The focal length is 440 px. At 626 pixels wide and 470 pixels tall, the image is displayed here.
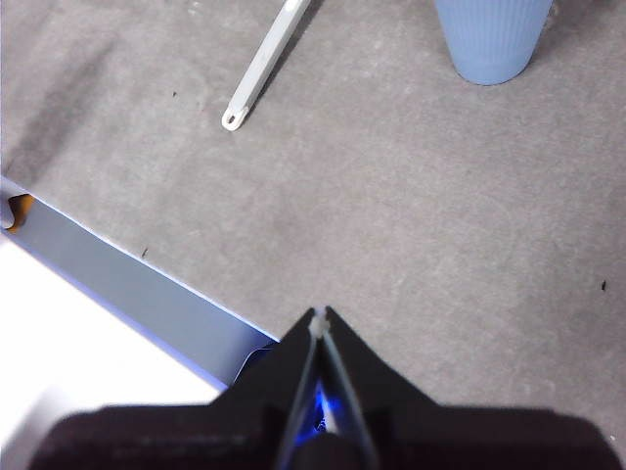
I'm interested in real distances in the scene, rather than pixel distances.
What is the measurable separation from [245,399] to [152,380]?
31.4 centimetres

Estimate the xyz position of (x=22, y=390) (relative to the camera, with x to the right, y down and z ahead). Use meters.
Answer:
(-0.268, 0.141, 0.397)

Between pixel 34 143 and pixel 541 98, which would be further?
pixel 34 143

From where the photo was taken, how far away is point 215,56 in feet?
1.409

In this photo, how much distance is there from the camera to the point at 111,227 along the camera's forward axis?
414 mm

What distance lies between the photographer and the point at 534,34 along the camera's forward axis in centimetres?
28.4

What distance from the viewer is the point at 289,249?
0.349 metres

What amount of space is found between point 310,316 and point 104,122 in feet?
1.381

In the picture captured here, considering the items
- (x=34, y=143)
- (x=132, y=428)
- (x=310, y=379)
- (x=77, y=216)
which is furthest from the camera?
(x=34, y=143)

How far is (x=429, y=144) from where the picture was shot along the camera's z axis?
1.094ft

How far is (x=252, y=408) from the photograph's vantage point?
0.058m

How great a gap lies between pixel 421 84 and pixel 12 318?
0.429m

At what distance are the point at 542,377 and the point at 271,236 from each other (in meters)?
0.213

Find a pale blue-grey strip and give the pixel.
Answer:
[137, 295]

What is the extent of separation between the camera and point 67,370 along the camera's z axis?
387 millimetres

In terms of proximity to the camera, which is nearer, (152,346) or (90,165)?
(152,346)

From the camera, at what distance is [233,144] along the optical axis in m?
0.394

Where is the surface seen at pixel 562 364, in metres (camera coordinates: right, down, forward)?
(0.147, 0.079, 0.269)
